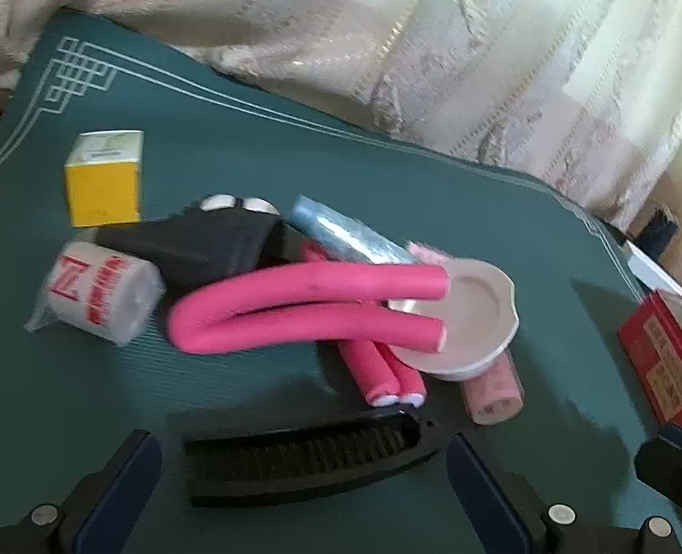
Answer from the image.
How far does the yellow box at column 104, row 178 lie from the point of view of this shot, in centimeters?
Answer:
Approximately 18.8 centimeters
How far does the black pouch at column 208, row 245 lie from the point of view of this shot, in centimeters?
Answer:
Approximately 15.7 centimeters
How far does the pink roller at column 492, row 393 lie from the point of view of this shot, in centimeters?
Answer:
Approximately 16.2 centimeters
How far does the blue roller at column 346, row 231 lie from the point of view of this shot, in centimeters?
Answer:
Approximately 19.3 centimeters
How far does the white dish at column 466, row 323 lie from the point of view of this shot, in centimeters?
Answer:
Approximately 16.6 centimeters
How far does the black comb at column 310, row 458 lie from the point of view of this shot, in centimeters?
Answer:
Approximately 12.6 centimeters
